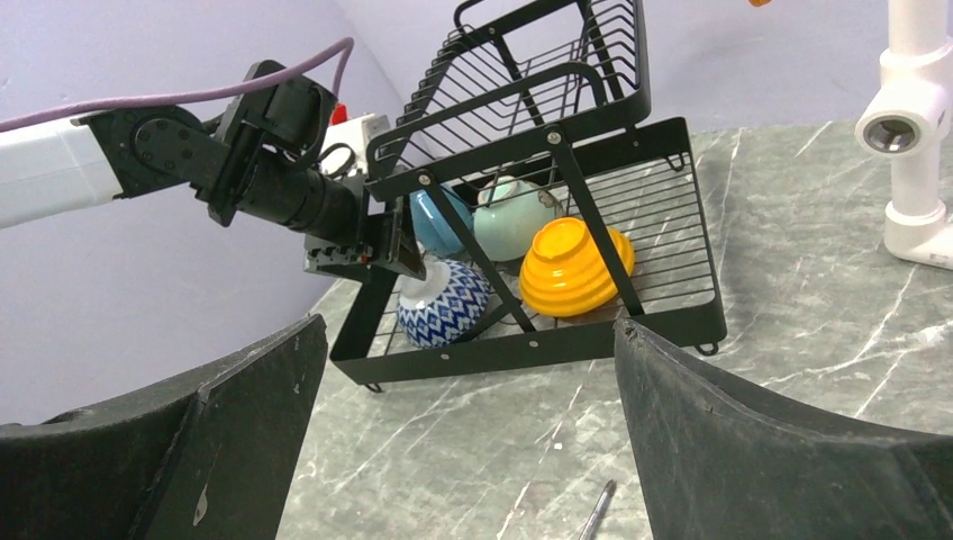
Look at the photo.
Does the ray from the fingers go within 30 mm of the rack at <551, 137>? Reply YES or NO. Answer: NO
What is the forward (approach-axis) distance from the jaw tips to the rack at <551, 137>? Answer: 16.5 cm or so.
